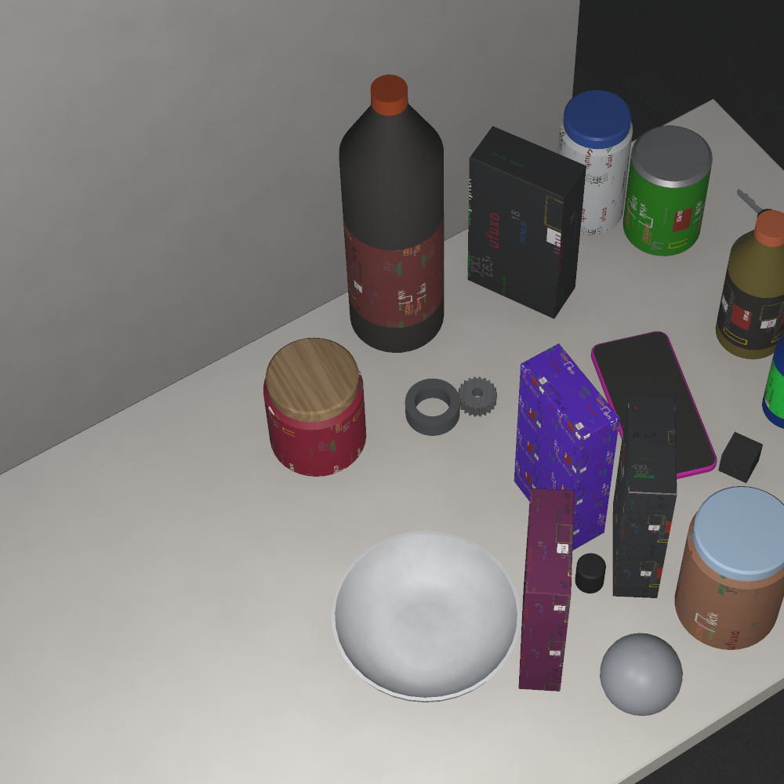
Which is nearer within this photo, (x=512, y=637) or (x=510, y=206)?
(x=512, y=637)

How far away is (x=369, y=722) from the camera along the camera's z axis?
1.627 m

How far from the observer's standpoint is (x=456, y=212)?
233.5cm

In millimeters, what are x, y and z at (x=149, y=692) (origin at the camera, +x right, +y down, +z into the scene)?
(-201, 250, 1646)

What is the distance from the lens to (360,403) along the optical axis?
1.703m

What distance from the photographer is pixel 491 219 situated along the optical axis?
5.830 ft

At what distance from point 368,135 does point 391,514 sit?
33.8 cm

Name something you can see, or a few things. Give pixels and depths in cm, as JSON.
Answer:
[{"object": "jar", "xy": [733, 568], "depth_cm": 154.7}, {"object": "block", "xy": [740, 457], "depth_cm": 172.7}]

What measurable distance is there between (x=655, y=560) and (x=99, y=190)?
2.237 ft

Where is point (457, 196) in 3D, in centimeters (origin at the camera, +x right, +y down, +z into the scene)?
(7.6, -22.8, 231.1)

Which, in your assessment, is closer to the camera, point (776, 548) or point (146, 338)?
point (776, 548)

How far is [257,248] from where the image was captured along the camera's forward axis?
216.3cm

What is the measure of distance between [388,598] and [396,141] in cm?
38.5

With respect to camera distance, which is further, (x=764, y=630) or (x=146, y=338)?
(x=146, y=338)

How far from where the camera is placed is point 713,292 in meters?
1.858

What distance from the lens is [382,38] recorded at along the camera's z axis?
2.019 metres

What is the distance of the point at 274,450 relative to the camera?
1.758 m

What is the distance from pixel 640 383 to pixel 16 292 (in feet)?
2.089
